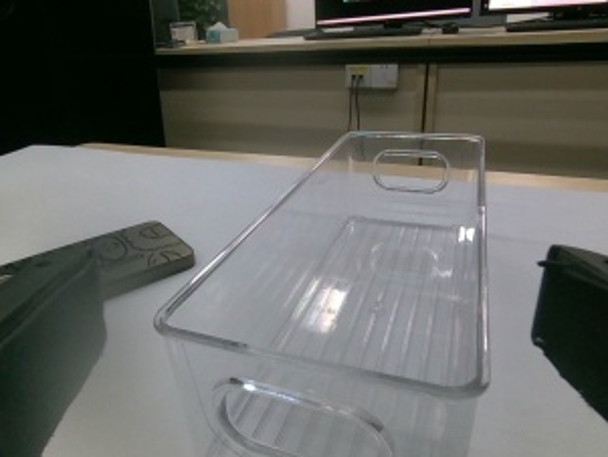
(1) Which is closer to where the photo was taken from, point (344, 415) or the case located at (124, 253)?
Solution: Point (344, 415).
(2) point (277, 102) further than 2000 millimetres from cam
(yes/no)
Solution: No.
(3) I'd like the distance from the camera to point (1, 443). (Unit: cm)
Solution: 5.6 centimetres.
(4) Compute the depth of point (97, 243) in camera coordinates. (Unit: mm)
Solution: 323 millimetres.
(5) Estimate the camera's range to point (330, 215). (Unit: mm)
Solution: 313 millimetres.
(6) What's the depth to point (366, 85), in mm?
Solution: 1481 millimetres.
